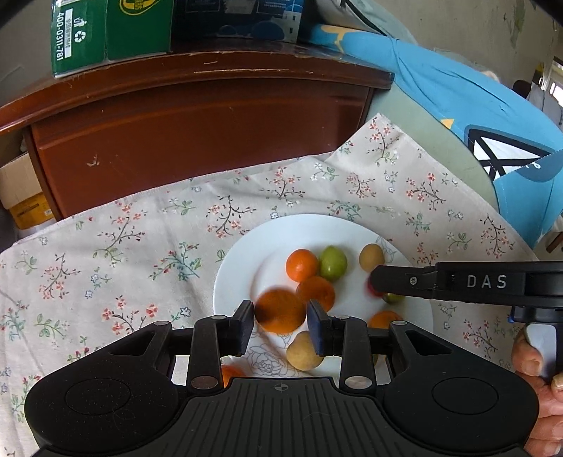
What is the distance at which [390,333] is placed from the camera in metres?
0.09

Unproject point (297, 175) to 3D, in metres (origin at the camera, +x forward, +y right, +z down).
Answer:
(0.359, 0.020, -0.094)

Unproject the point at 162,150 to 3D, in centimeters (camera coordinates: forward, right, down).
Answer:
(25.7, -13.3, -10.2)

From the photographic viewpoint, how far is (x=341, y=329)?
10.3cm

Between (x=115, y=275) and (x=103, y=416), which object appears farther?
(x=115, y=275)

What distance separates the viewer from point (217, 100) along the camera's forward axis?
24.5 cm

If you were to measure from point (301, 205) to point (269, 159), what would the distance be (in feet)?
0.30

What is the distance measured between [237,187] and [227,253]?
112 millimetres

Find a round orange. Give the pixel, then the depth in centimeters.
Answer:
[279, 309], 14.2 centimeters

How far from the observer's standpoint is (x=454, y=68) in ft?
0.75

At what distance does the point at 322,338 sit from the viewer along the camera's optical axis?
101mm

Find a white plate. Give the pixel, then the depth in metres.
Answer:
(246, 253), 0.246 metres

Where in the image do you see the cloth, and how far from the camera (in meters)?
(105, 253), 0.227 meters

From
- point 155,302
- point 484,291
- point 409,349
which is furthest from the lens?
point 155,302

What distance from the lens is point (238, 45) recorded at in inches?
9.98

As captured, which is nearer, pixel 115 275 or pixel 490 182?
pixel 115 275

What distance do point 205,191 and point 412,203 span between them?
0.926 ft

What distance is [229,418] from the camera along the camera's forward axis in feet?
0.16

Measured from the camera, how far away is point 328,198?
34.1cm

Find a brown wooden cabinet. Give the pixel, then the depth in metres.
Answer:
[197,133], 0.265 metres

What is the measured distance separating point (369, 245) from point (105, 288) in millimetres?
265

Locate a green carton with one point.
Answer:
[105,31]
